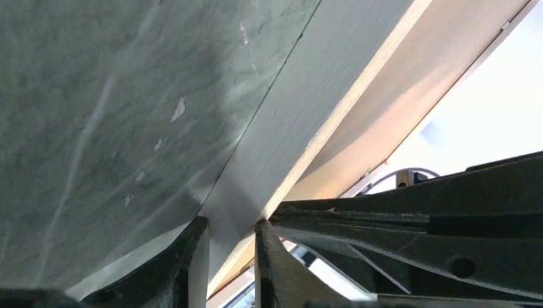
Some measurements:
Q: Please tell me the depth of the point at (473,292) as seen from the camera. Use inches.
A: 6.4 in
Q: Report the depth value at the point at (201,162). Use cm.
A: 11.8 cm
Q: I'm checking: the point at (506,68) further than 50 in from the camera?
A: no
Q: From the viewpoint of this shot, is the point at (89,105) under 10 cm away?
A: yes
